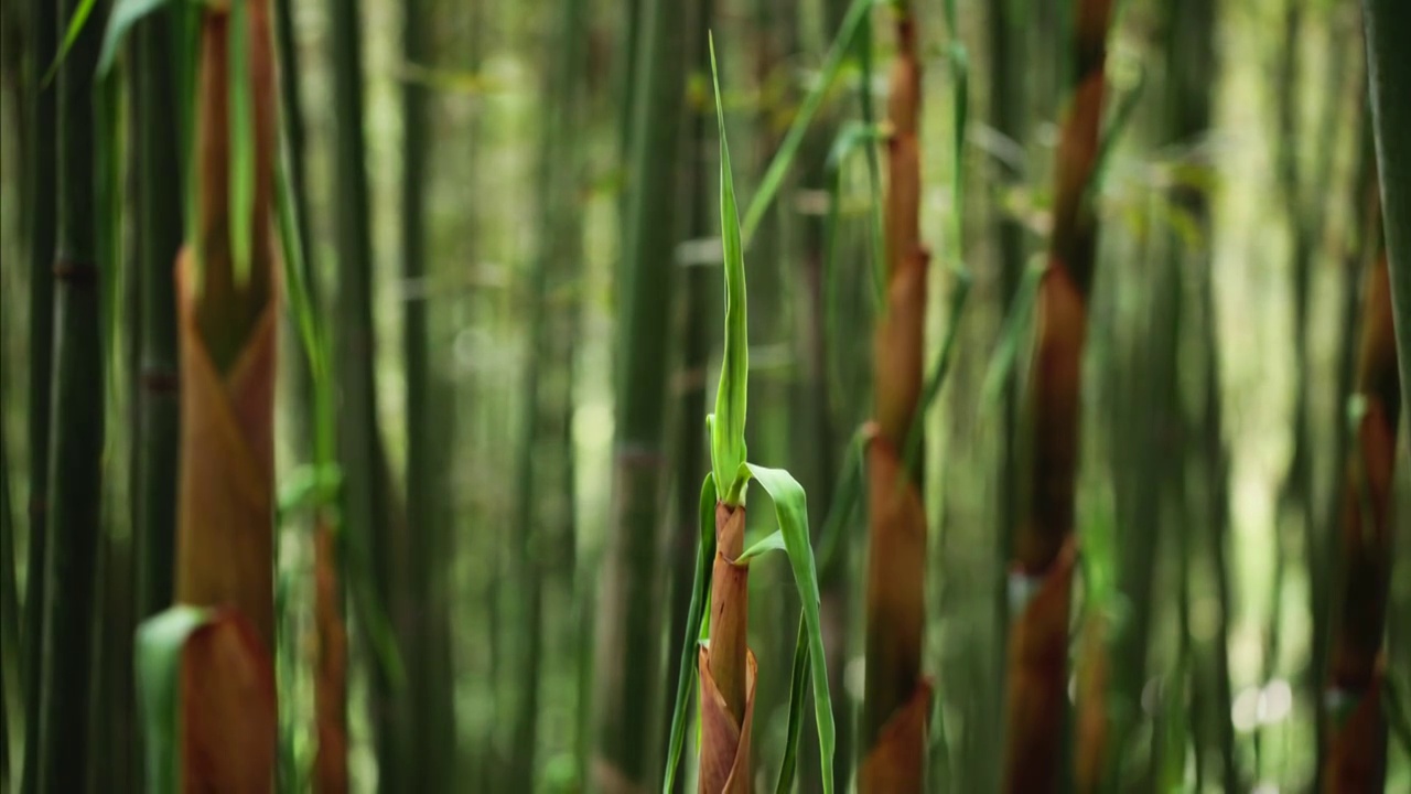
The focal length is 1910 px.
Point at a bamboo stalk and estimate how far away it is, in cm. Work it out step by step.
Location: (1365, 559)
Endpoints: (1352, 789), (1381, 259)
Apparent span = √((1381 − 1352)² + (789 − 259)²) = 531 px
Actual span ≈ 39.4 cm
Depth = focal length × actual span / apparent span = 1910 × 39.4 / 531 = 141.7 cm
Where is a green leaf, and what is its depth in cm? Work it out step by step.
Location: (735, 330)
Endpoints: (714, 41), (735, 503)
Apparent span = √((735 − 714)² + (503 − 41)²) = 462 px
Actual span ≈ 24.6 cm
Depth = focal length × actual span / apparent span = 1910 × 24.6 / 462 = 101.7 cm
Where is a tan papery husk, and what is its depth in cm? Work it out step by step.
Location: (227, 709)
Endpoints: (225, 609), (229, 793)
Apparent span = √((229 − 225)² + (793 − 609)²) = 184 px
Actual span ≈ 9.8 cm
Depth = focal length × actual span / apparent span = 1910 × 9.8 / 184 = 101.7 cm
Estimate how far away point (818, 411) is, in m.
1.776
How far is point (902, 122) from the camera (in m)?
1.320
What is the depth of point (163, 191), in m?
1.172
